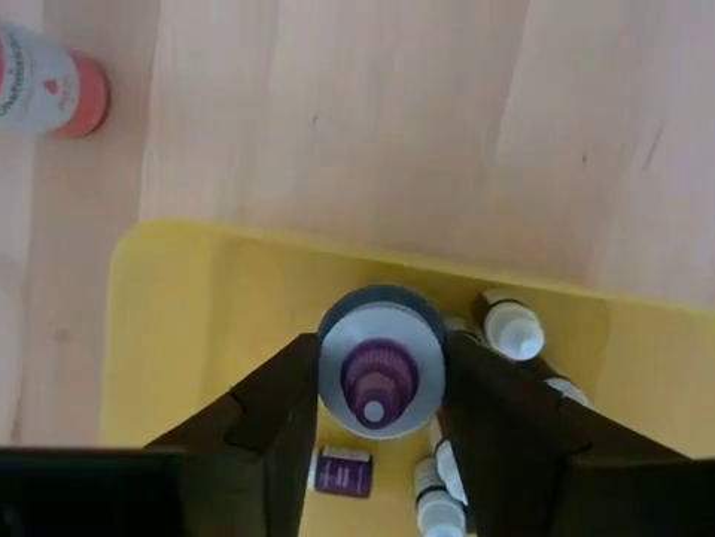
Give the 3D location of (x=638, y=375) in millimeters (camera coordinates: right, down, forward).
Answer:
(115, 44, 201)

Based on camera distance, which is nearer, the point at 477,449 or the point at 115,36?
the point at 477,449

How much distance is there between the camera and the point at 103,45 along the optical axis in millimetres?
194

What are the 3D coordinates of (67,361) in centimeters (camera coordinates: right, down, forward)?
(-13.8, 4.4, 22.1)

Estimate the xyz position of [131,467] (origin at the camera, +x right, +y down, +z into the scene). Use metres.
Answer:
(-0.016, 0.014, 0.034)

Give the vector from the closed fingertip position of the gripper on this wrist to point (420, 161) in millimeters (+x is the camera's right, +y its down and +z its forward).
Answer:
(20, -62, 84)

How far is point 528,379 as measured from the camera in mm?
83

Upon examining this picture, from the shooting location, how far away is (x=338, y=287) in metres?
0.203

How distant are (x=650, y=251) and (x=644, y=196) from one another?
0.86 inches

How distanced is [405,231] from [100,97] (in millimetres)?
134

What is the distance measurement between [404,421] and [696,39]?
0.586 ft

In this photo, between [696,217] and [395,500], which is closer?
[696,217]

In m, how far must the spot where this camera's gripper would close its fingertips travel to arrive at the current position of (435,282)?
0.095

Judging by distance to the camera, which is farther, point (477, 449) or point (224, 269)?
point (224, 269)

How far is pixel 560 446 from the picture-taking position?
64 millimetres

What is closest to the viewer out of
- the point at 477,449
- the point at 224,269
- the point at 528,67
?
the point at 477,449

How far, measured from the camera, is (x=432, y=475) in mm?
198

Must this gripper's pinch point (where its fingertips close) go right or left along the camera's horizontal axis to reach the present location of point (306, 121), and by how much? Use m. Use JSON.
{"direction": "left", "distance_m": 0.026}

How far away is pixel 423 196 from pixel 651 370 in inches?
4.63

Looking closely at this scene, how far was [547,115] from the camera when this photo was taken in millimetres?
187

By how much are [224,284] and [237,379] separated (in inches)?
1.71

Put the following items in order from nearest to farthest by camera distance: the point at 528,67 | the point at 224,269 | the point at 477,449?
the point at 477,449, the point at 528,67, the point at 224,269

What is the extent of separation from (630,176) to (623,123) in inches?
0.80

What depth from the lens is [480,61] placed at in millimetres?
186

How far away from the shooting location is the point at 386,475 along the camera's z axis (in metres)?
0.213

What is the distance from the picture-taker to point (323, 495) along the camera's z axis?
21.6 centimetres

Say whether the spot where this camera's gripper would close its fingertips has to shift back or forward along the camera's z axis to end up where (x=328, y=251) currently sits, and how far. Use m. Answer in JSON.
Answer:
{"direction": "forward", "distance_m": 0.091}
